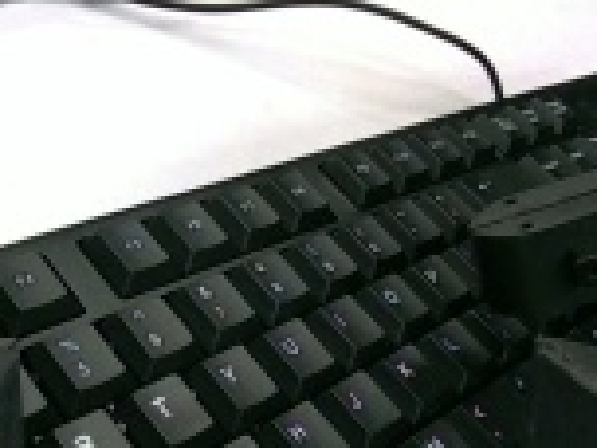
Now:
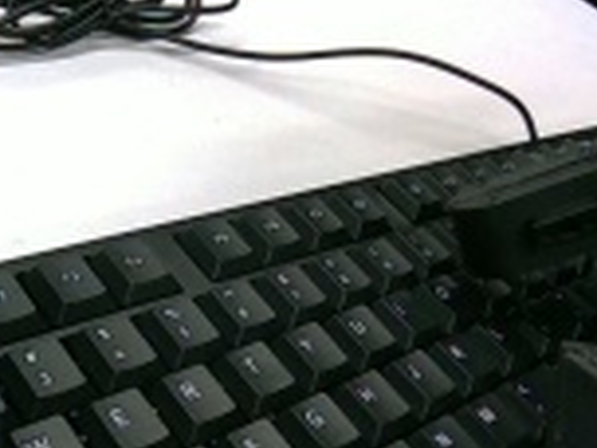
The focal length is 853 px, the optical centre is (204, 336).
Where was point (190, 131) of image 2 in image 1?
[112, 101]
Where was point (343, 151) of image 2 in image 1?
[287, 119]
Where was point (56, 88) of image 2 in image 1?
out of view
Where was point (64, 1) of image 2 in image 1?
out of view
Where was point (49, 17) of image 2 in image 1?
out of view
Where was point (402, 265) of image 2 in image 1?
[345, 267]
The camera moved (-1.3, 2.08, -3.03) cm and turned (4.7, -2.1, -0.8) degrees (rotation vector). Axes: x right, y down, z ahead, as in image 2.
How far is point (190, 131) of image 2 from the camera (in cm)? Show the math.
Same point in image 1: (112, 101)
Lens distortion: small
Corrected for the turn = (112, 101) rotated by (-4.7, 2.1, 0.8) degrees = (148, 174)
Disparity in y = 174 - 131 = 43 px
Pixels from centre = 174 - 336 = -162 px
Depth = (focal length × move down - pixels from centre × move ahead) / disparity = (853 × 2.08 - (-162) × (-3.03)) / 43 = (1774.24 - 490.86) / 43 = 1283.38 / 43 = 29.8 cm
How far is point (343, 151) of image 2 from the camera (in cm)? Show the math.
Same point in image 1: (287, 119)
Lens distortion: small
Corrected for the turn = (287, 119) rotated by (-4.7, 2.1, 0.8) degrees = (320, 193)
Disparity in y = 193 - 151 = 42 px
Pixels from centre = 193 - 336 = -143 px
Depth = (focal length × move down - pixels from centre × move ahead) / disparity = (853 × 2.08 - (-143) × (-3.03)) / 42 = (1774.24 - 433.29) / 42 = 1340.95 / 42 = 31.9 cm
